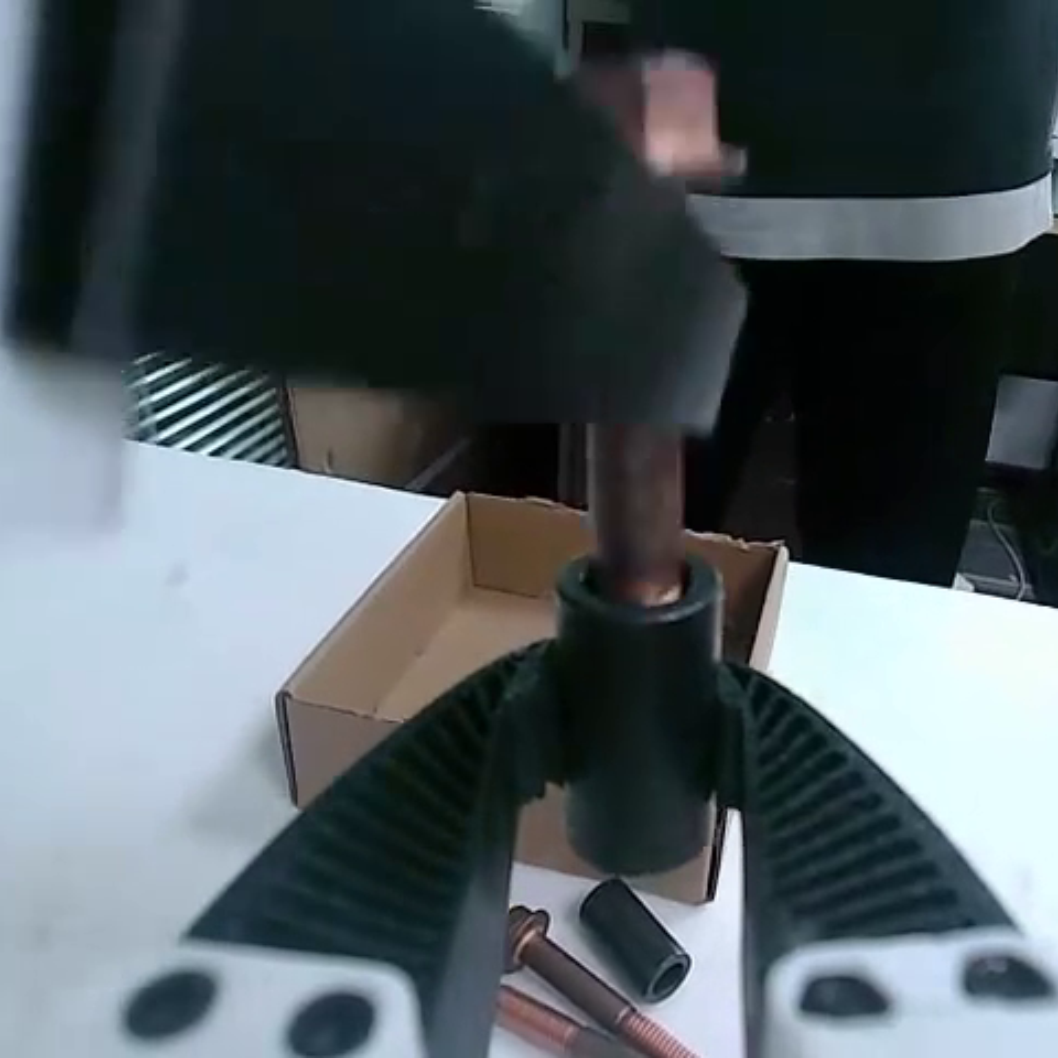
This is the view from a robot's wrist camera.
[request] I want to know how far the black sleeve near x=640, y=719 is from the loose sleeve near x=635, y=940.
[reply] 7.8 inches
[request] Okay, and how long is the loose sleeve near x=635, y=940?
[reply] 1.4 inches
